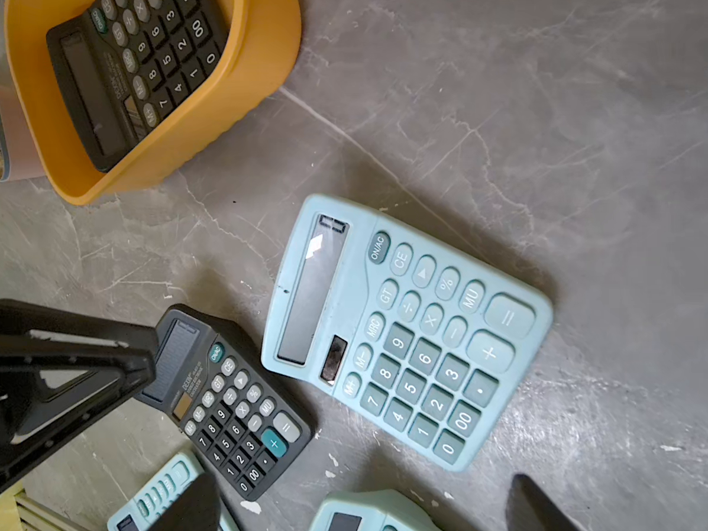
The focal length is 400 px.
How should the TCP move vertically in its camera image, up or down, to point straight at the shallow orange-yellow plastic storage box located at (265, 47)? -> Up
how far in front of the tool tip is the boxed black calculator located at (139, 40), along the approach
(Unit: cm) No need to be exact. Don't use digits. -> Twenty-eight centimetres
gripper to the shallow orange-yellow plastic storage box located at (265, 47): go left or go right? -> Left
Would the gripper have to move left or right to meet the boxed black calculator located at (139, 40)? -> Left
